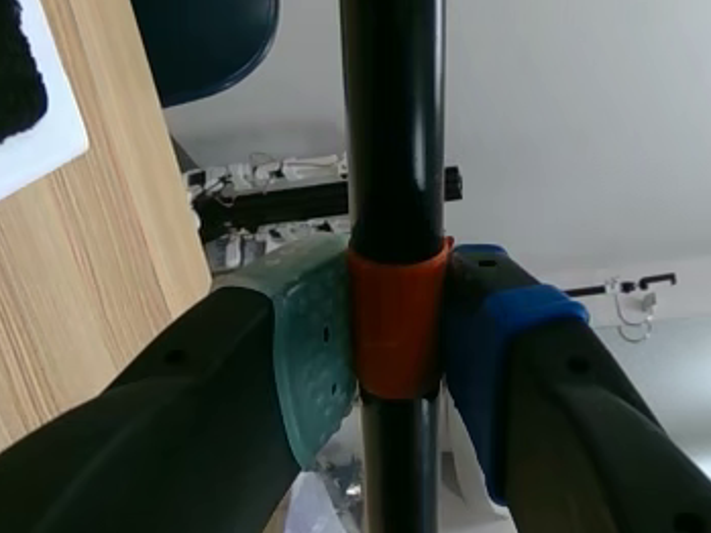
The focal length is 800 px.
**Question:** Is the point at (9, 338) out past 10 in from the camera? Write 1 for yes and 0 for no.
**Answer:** 1

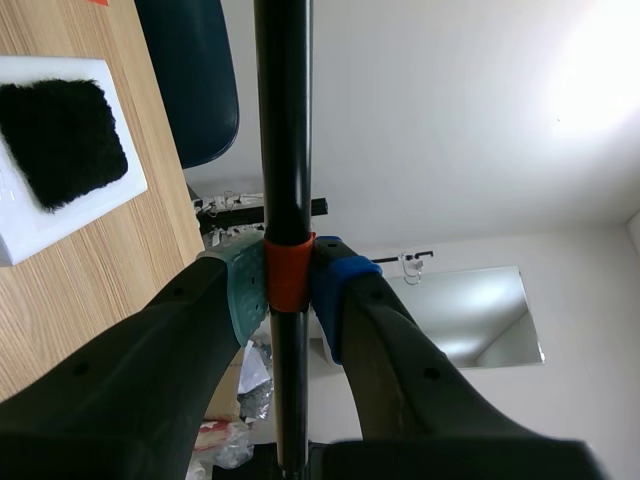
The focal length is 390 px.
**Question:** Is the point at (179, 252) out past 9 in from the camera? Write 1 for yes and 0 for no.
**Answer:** 1

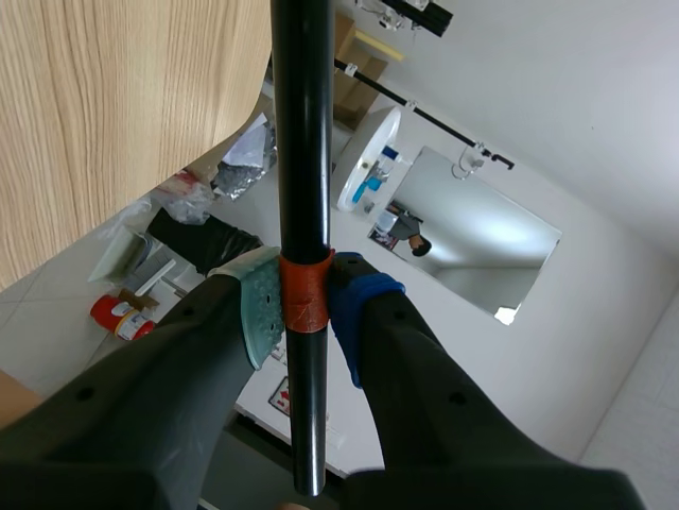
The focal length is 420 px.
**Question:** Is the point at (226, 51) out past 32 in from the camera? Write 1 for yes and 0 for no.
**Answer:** 0

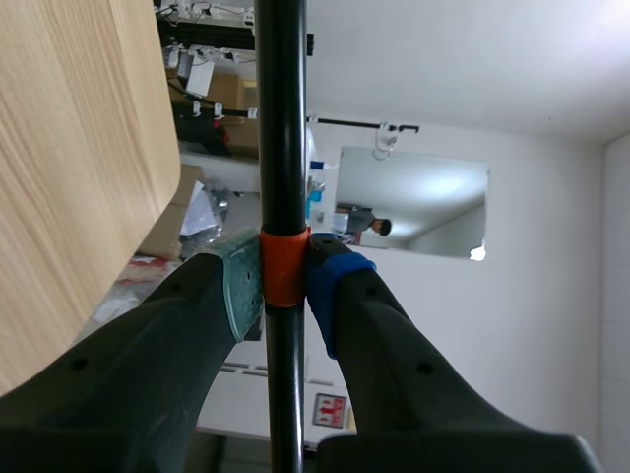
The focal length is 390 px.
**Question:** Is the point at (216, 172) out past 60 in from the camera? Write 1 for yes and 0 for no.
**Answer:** 1

